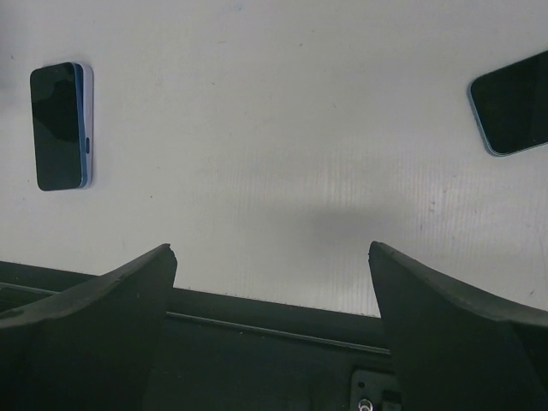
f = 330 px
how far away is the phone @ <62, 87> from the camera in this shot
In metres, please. Around 0.394 m
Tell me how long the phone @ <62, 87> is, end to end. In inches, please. Around 6.0 in
